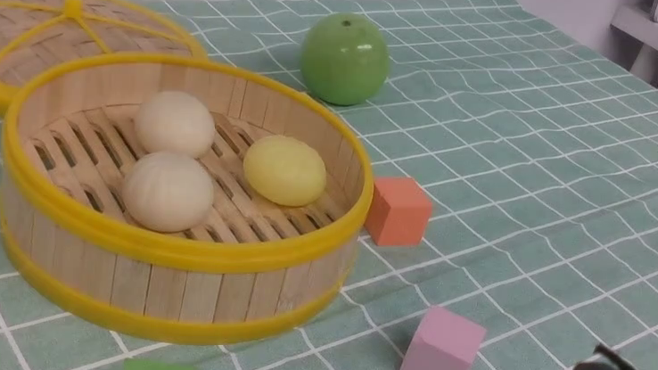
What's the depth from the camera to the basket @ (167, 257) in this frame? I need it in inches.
15.8in
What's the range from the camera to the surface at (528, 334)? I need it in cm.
51.6cm
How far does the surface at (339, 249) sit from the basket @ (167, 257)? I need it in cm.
10.4cm
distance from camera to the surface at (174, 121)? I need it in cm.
51.9cm
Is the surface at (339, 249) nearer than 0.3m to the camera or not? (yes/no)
No
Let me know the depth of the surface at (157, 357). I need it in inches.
16.5in
